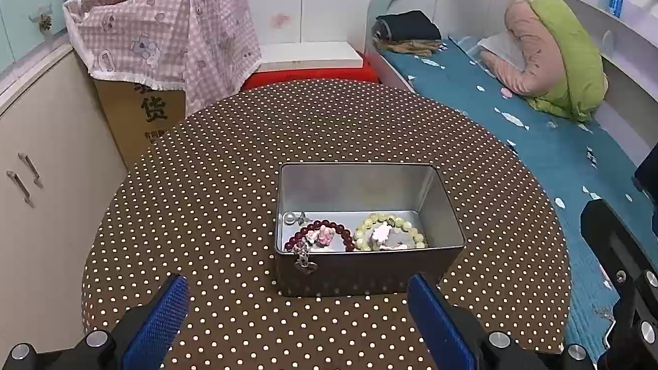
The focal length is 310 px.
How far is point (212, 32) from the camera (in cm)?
92.5
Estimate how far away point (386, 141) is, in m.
0.405
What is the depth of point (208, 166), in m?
0.373
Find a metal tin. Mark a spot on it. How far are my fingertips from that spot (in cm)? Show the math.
Where the fingertips would meet: at (300, 274), depth: about 13.1 cm
Metal tin: at (336, 191), depth: about 29.5 cm
Forward = object depth - fingertip depth = 29.5 - 13.1 = 16.4 cm
Right of the fingertips: about 3.5 cm
Down from the fingertips: about -3.7 cm
Total distance = sqrt(forward^2 + right^2 + down^2) = sqrt(16.4^2 + 3.5^2 + (-3.7)^2) = 17.2 cm
